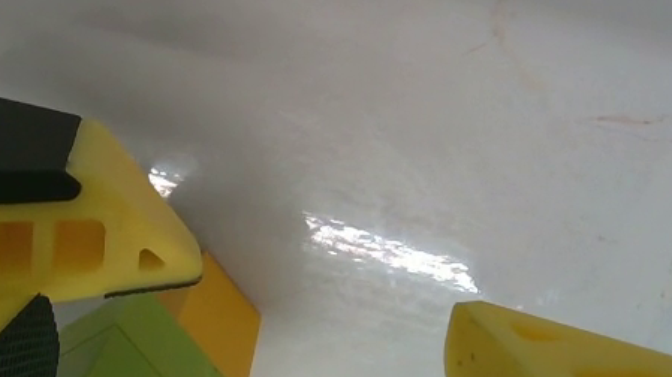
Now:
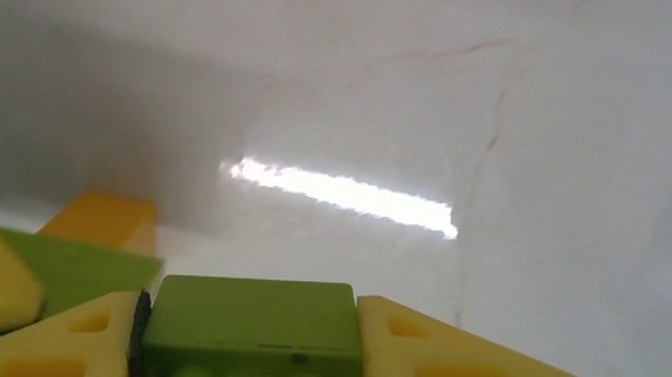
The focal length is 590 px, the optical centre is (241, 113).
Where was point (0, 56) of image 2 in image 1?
[99, 90]
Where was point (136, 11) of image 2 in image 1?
[279, 47]
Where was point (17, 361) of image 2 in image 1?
on the gripper
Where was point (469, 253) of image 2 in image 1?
hidden
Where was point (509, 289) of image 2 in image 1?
out of view
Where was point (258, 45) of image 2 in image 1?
[424, 97]
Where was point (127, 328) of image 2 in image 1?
on the gripper
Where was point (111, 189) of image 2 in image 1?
[216, 256]
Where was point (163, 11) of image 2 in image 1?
[313, 49]
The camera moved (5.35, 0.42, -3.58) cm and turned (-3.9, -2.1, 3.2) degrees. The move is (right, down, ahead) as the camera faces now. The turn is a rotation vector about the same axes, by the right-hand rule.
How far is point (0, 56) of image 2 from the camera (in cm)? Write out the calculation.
In image 1: (99, 90)
Lens distortion: small
Corrected for the turn = (99, 90) rotated by (3.9, 2.1, -3.2) degrees = (119, 57)
Shift in x = 119 − 0 = 119 px
Pixels from centre = 119 − 241 = -122 px
Depth = (focal length × move right − pixels from centre × move ahead) ÷ shift = (590 × 5.35 − (-122) × (-3.58)) ÷ 119 = (3156.5 − 436.76) ÷ 119 = 2719.74 ÷ 119 = 22.9 cm
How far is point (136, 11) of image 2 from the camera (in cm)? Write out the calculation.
In image 1: (279, 47)
Lens distortion: small
Corrected for the turn = (279, 47) rotated by (3.9, 2.1, -3.2) degrees = (296, 3)
Shift in x = 296 − 136 = 160 px
Pixels from centre = 296 − 241 = 55 px
Depth = (focal length × move right − pixels from centre × move ahead) ÷ shift = (590 × 5.35 − 55 × (-3.58)) ÷ 160 = (3156.5 − (-196.9)) ÷ 160 = 3353.4 ÷ 160 = 21.0 cm
